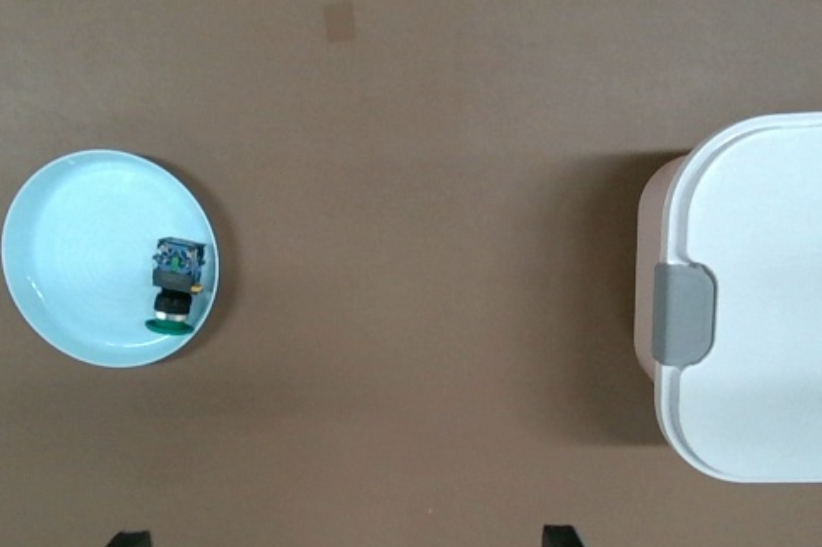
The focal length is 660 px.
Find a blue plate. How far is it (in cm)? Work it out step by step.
Pixel: (85, 226)
Edge pixels: (36, 331), (181, 186)
Size in the image = sqrt((181 - 36)^2 + (331 - 186)^2) = 205 px
Physical size: about 18.3 cm
Distance = focal length * physical size / size in the image = 660 * 18.3 / 205 = 58.9 cm
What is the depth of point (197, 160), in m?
0.550
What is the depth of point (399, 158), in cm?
54.4
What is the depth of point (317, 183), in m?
0.551
